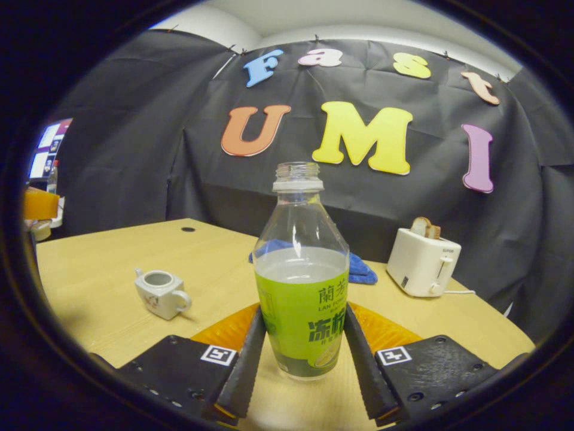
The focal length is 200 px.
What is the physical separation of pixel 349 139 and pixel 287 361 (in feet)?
2.40

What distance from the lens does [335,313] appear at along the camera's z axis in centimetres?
10.2

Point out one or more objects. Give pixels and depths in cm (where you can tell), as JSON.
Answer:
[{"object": "table", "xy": [103, 269]}, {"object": "small white teapot", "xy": [159, 293], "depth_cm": 19.9}, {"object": "clear water bottle", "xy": [301, 281]}]

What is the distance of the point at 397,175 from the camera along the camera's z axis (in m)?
0.56

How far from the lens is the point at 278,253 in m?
0.10

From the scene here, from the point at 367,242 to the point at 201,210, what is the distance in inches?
31.83

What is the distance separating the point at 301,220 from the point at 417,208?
591mm

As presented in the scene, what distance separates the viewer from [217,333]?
86mm

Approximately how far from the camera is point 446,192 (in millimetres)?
470

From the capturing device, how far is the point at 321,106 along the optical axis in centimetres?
69.2

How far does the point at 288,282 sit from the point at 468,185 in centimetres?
70.2

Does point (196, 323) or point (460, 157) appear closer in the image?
point (196, 323)

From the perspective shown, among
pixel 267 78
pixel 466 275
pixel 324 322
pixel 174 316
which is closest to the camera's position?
pixel 324 322

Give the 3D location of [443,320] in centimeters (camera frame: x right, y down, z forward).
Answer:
(30.8, 24.2, 22.8)

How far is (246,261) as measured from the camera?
1.698 feet

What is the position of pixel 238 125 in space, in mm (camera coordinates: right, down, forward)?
(-262, -522, 866)

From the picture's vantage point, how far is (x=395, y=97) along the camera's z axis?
0.56 meters

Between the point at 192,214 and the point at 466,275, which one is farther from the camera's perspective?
the point at 192,214
